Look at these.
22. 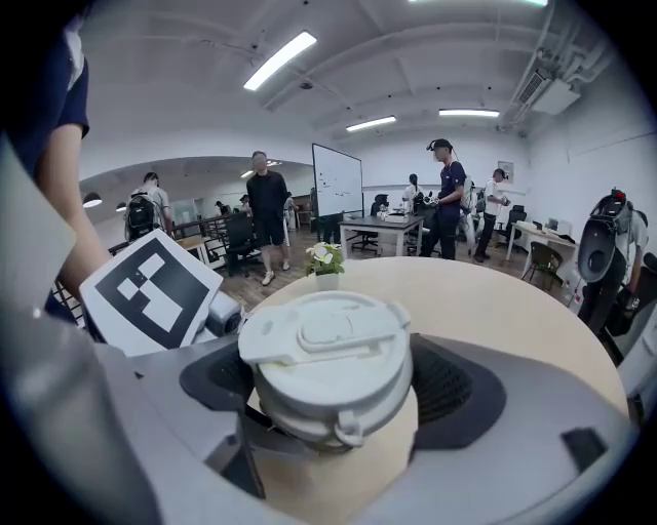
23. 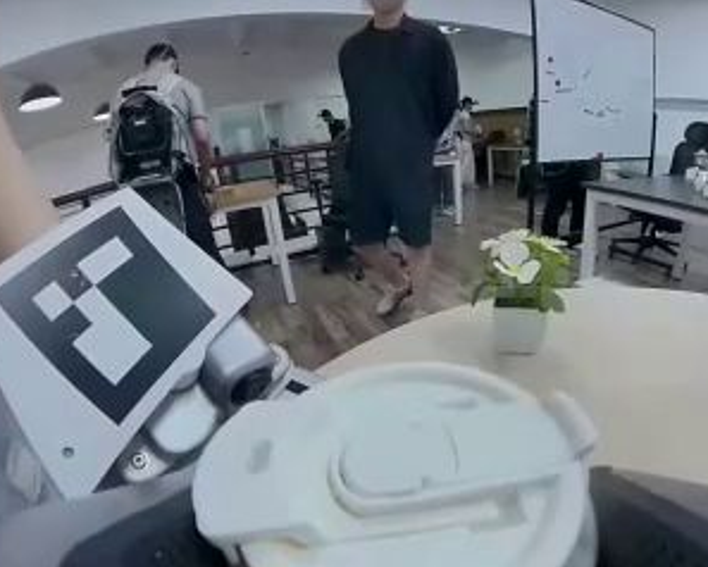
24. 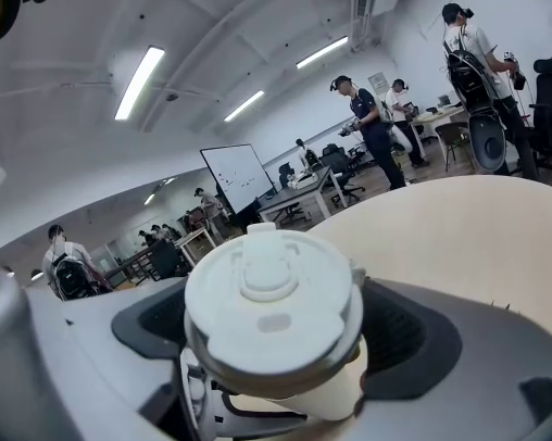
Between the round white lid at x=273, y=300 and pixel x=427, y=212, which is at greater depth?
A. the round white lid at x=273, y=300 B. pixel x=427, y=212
B.

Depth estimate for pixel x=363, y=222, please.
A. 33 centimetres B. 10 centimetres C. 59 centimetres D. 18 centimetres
C.

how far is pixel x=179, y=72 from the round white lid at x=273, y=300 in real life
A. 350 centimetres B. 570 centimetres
A.

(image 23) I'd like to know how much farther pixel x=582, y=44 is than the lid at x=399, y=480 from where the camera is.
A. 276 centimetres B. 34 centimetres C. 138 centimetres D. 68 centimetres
C.

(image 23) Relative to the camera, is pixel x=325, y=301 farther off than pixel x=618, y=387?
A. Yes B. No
A.

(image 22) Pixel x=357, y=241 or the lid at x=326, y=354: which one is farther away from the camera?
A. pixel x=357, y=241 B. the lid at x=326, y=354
A.

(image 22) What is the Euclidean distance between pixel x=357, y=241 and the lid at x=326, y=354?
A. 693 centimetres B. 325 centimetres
B.

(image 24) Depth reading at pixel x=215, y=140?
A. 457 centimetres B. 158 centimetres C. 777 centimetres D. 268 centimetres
A.

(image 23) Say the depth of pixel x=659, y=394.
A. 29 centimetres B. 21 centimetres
A.

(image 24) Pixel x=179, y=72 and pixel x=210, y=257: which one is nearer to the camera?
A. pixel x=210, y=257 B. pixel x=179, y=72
A.

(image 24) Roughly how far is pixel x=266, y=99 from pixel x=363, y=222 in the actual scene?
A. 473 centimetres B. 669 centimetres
A.

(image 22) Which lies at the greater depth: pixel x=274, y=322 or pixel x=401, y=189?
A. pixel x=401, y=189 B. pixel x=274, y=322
A.

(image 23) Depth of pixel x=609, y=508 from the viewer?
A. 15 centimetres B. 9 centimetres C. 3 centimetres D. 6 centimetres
D.

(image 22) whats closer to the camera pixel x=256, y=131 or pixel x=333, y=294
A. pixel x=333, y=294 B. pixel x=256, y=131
A.

